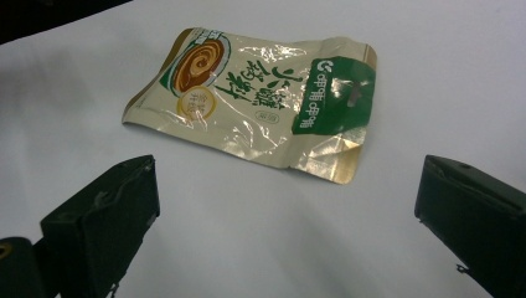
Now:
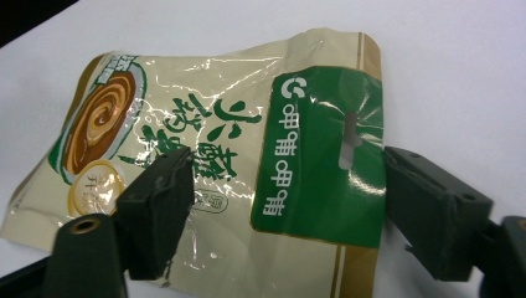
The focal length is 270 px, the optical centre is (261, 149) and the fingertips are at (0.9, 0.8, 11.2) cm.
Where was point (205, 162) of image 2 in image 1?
[265, 98]
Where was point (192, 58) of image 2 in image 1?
[260, 40]
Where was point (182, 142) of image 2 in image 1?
[252, 85]
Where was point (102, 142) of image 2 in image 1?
[202, 76]
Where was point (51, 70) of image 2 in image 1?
[145, 32]
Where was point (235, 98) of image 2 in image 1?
[286, 67]
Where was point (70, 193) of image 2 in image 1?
[178, 102]
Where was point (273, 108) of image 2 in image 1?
[311, 75]
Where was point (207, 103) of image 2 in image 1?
[268, 67]
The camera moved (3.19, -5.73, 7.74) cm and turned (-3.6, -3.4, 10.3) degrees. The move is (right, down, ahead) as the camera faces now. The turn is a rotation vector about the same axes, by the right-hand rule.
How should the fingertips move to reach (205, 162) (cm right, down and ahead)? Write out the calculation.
Match in image 1: (265, 98)
Lens distortion: small
With the camera's turn undone = (265, 98) rotated by (3.6, 3.4, -10.3) degrees = (270, 79)
Disparity in y = 79 - 162 = -83 px
Pixels from centre = 79 - 149 = -70 px
Depth = (focal length * move down - pixels from centre * move ahead) / disparity = (270 * (-5.73) - (-70) * 7.74) / (-83) = (-1547.1 - (-541.8)) / (-83) = -1005.3 / (-83) = 12.1 cm
Right of the camera = (x - centre x) * depth / focal length = (205 - 261) * 12.1 / 270 = -2.5 cm
Down from the camera = (y - centre y) * depth / focal length = (162 - 149) * 12.1 / 270 = 0.6 cm
Offset = (right, down, depth) - fingertips = (-2.5, 0.6, 12.1) - (0.9, 0.8, 11.2) = (-3.4, -0.2, 0.9) cm
If I closed now, would that point be between the fingertips? maybe
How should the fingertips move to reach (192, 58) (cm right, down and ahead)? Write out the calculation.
Match in image 1: (260, 40)
Lens distortion: small
With the camera's turn undone = (260, 40) rotated by (3.6, 3.4, -10.3) degrees = (255, 20)
Disparity in x = 255 - 192 = 63 px
Pixels from centre = 255 - 261 = -6 px
Depth = (focal length * move right - pixels from centre * move ahead) / disparity = (270 * 3.19 - (-6) * 7.74) / 63 = (861.3 - (-46.44)) / 63 = 907.74 / 63 = 14.4 cm
Right of the camera = (x - centre x) * depth / focal length = (192 - 261) * 14.4 / 270 = -3.7 cm
Down from the camera = (y - centre y) * depth / focal length = (58 - 149) * 14.4 / 270 = -4.9 cm
Offset = (right, down, depth) - fingertips = (-3.7, -4.9, 14.4) - (0.9, 0.8, 11.2) = (-4.6, -5.7, 3.2) cm
If I closed now, would that point be between the fingertips? no
